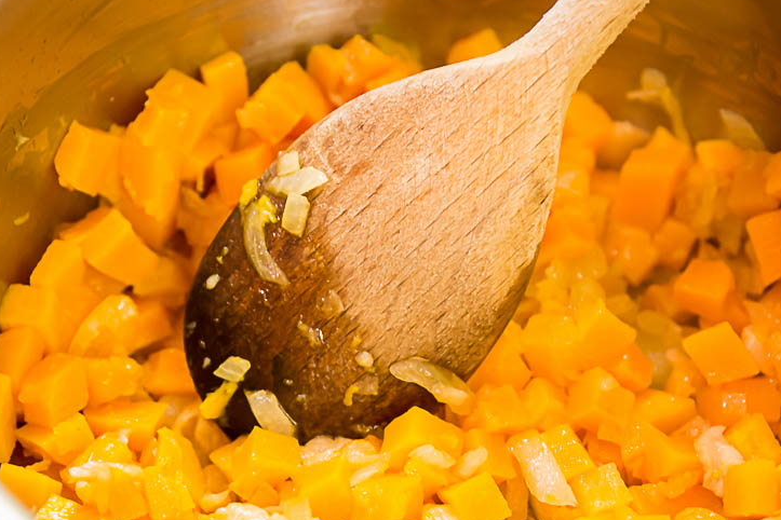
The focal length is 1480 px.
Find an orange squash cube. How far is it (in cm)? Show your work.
Position in the image: (721, 354)
Edges: (687, 337), (754, 374)
Size in pixels = sqrt((754 - 687)^2 + (374 - 337)^2) = 77 px
Actual size: about 1.6 cm
Depth = focal length * actual size / size in pixels = 1480 * 1.6 / 77 = 30.8 cm
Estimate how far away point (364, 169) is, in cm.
29.0
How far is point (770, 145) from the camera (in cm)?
33.3
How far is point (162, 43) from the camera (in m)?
0.314
